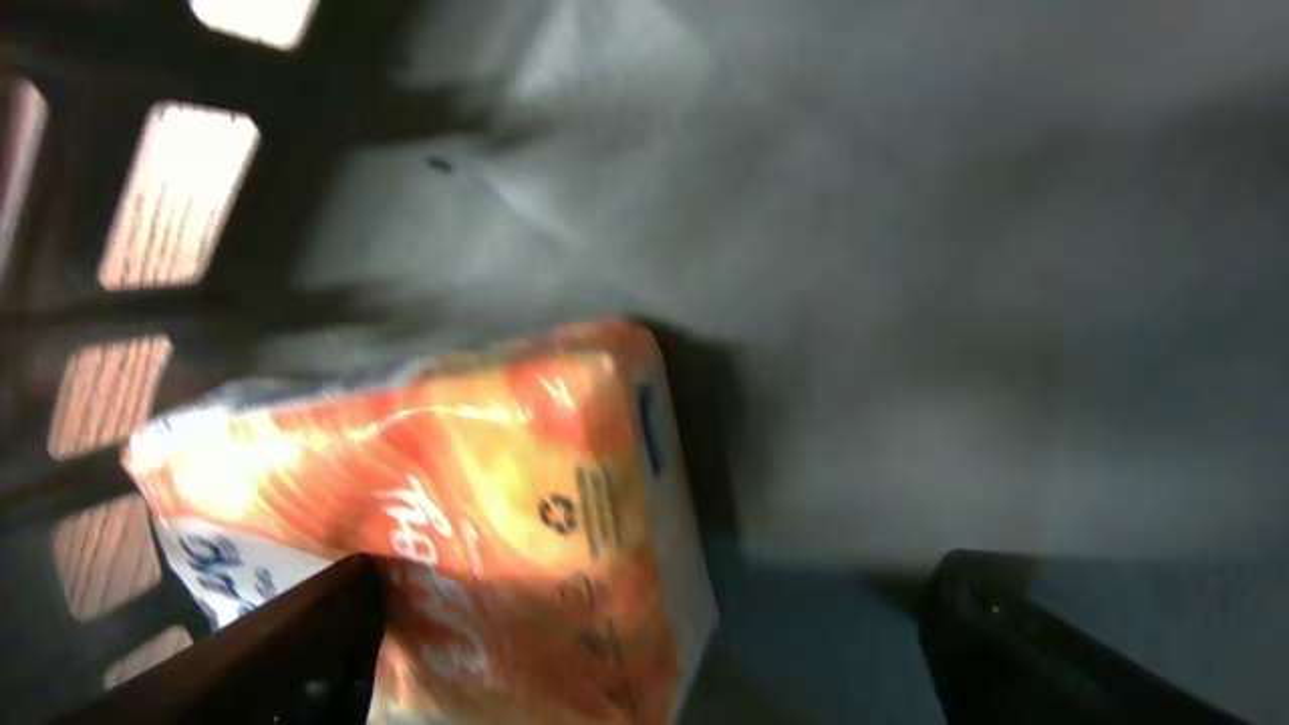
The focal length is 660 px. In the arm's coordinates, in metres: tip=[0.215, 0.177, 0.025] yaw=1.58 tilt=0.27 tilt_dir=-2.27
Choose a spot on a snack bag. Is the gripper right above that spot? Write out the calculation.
Snack bag: pixel (490, 472)
Going straight down, the gripper lands at: (641, 594)
Error right in the image ≈ -0.016 m
Error up in the image ≈ 0.024 m
Image right, in the arm's axes = (cos(yaw), sin(yaw)) = (cos(1.58), sin(1.58)) = (-0.009, 1.000)
Image up, in the arm's axes = (-sin(yaw), cos(yaw)) = (-1.000, -0.009)
Move = error right * image right + error up * image up = -0.016 * (-0.009, 1.000) + 0.024 * (-1.000, -0.009) = (-0.024, -0.016) m
Goal = tip + move = (0.215, 0.177) + (-0.024, -0.016) = (0.191, 0.161) m
Distance to move = sqrt((-0.024)^2 + (-0.016)^2) = 0.029 m
Lined up (within 0.02 m)? 0.029 >= 0.02, so no
